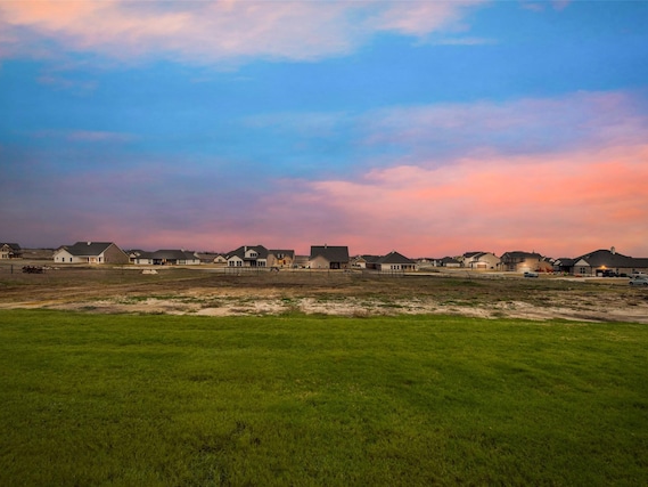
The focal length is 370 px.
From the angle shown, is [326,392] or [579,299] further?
[579,299]

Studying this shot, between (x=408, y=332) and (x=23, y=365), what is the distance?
13521 millimetres

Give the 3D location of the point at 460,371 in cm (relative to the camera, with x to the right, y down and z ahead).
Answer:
(401, 376, 1076)

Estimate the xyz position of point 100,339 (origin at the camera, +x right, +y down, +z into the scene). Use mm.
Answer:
(-8471, 3662, 14078)

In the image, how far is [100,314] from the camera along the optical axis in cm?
2212

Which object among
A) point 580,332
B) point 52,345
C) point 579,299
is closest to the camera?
point 52,345

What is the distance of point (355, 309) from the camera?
90.4 ft

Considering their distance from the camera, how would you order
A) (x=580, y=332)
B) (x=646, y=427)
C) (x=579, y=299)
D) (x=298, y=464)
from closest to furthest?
(x=298, y=464)
(x=646, y=427)
(x=580, y=332)
(x=579, y=299)

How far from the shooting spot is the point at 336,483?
19.3 ft

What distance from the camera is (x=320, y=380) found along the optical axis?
1006 centimetres

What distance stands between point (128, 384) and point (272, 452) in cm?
501

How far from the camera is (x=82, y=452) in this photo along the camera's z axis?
658 centimetres

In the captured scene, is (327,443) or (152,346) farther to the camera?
(152,346)

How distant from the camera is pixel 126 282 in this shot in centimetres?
5520

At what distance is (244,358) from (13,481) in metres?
6.41

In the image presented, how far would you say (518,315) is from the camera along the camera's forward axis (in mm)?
26438

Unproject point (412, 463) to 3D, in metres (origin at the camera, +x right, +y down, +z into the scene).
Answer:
(1.54, 3.81, 6.36)

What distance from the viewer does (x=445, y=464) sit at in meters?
6.32

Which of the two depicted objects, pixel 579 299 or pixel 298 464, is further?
pixel 579 299

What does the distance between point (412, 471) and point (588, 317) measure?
2718 cm

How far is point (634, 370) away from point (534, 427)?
6186 mm

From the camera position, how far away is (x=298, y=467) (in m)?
6.24

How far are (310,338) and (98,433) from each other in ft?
27.4
